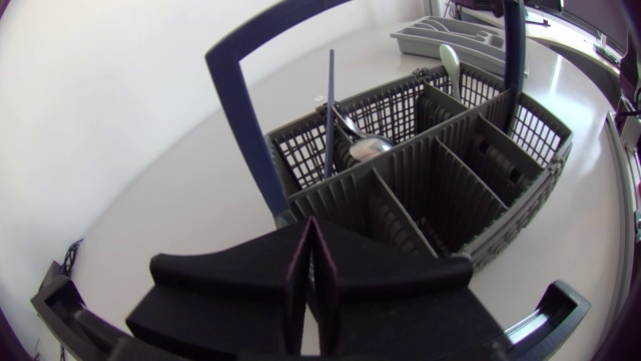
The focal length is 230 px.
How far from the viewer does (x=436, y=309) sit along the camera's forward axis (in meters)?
0.034

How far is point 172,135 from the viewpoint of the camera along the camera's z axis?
20.78 inches

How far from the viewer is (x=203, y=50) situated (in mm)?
496

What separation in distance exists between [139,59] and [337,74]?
0.495m

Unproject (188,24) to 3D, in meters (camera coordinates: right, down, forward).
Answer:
(-0.312, -0.354, 0.438)

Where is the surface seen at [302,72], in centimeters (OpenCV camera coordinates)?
(-2.2, -24.7, 58.4)

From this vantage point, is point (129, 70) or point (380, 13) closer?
point (129, 70)

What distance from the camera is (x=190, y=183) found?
14.98 inches

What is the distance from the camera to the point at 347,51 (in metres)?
0.621

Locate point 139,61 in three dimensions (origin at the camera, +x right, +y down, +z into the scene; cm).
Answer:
(-41.7, -24.8, 39.4)

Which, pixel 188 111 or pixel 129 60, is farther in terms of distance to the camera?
pixel 188 111

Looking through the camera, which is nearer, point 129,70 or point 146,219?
point 146,219

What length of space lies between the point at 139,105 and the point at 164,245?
14.52 inches

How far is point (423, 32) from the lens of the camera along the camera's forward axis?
480mm

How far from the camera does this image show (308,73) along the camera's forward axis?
1.864 ft

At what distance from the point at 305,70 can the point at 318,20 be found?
266mm

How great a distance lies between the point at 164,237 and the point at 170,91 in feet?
1.226

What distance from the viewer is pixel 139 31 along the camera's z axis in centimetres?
36.0

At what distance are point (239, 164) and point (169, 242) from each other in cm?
17.6

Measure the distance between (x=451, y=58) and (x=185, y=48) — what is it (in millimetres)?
572

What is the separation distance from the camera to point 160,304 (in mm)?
32

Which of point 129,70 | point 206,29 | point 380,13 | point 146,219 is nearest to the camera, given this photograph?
point 146,219

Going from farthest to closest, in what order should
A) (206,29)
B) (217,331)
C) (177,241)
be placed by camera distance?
(206,29) → (177,241) → (217,331)
